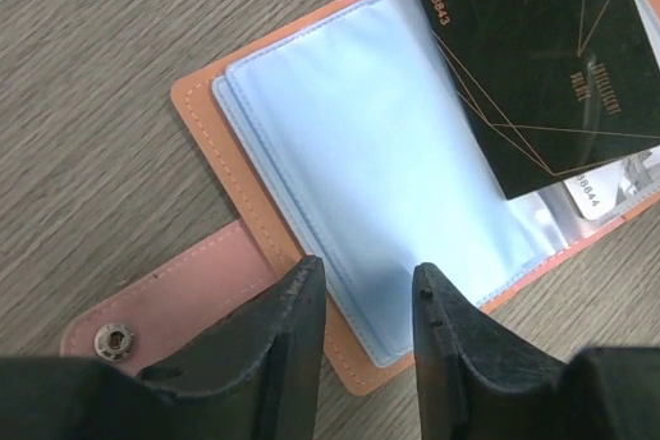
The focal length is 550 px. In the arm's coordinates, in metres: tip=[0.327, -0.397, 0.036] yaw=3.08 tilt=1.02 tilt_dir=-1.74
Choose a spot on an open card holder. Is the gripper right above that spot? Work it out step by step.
Open card holder: at (345, 164)
Where the gripper would land: (361, 272)
Error right in the image ~ -0.004 m
Error up in the image ~ 0.032 m
Image right, in the arm's axes = (cos(yaw), sin(yaw)) = (cos(3.08), sin(3.08)) = (-0.998, 0.062)
Image up, in the arm's axes = (-sin(yaw), cos(yaw)) = (-0.062, -0.998)
Move = error right * image right + error up * image up = -0.004 * (-0.998, 0.062) + 0.032 * (-0.062, -0.998) = (0.002, -0.032) m
Goal = tip + move = (0.327, -0.397) + (0.002, -0.032) = (0.329, -0.429) m
Length of the move = sqrt(0.002**2 + (-0.032)**2) = 0.032 m
Lined up (within 0.02 m)? 0.032 >= 0.02, so no
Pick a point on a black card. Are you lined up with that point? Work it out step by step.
Black card: at (550, 62)
Where the gripper would land: (361, 272)
Error right in the image ~ 0.051 m
Error up in the image ~ 0.059 m
Image right, in the arm's axes = (cos(yaw), sin(yaw)) = (cos(3.08), sin(3.08)) = (-0.998, 0.062)
Image up, in the arm's axes = (-sin(yaw), cos(yaw)) = (-0.062, -0.998)
Move = error right * image right + error up * image up = 0.051 * (-0.998, 0.062) + 0.059 * (-0.062, -0.998) = (-0.055, -0.056) m
Goal = tip + move = (0.327, -0.397) + (-0.055, -0.056) = (0.272, -0.453) m
Length of the move = sqrt((-0.055)**2 + (-0.056)**2) = 0.078 m
Lined up (within 0.02 m)? 0.078 >= 0.02, so no
